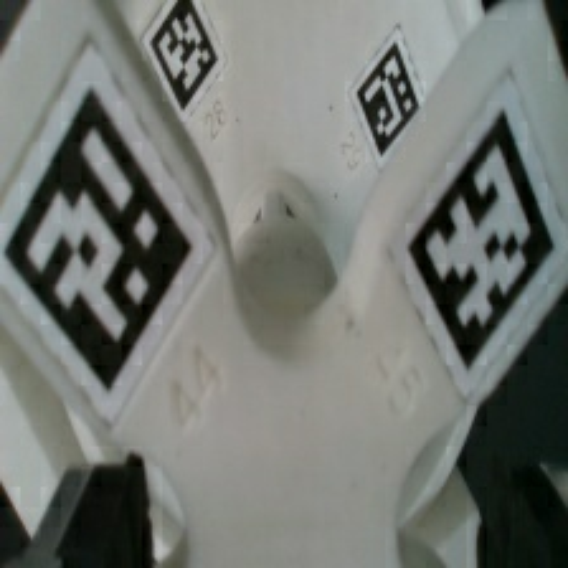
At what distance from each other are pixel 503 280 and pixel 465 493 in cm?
13.6

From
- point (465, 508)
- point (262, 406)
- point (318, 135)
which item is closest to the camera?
point (262, 406)

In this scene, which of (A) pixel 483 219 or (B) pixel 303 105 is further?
(B) pixel 303 105

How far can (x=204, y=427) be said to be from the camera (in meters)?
0.06

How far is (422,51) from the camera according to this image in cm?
16.5

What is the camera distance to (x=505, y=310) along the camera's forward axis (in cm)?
6.7

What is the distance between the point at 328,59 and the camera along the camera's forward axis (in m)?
0.17

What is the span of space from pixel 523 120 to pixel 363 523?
0.04 m

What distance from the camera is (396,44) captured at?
162 mm

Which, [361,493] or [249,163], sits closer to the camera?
[361,493]

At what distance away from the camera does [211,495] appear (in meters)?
0.06

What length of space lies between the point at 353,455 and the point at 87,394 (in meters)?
0.04

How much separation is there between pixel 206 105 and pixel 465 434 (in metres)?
0.14

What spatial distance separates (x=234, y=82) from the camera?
17.0 cm

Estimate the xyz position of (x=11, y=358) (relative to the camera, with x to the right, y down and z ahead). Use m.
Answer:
(-0.112, 0.018, 0.163)

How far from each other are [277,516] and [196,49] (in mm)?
131

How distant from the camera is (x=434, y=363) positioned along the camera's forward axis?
62 mm

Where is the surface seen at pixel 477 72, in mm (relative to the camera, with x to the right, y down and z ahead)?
(29, -18, 61)

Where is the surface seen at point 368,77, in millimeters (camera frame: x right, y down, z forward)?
(31, -44, 155)

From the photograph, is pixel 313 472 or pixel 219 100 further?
pixel 219 100

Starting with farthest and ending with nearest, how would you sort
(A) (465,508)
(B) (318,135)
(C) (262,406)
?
(A) (465,508) > (B) (318,135) > (C) (262,406)

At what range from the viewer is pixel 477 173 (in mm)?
62
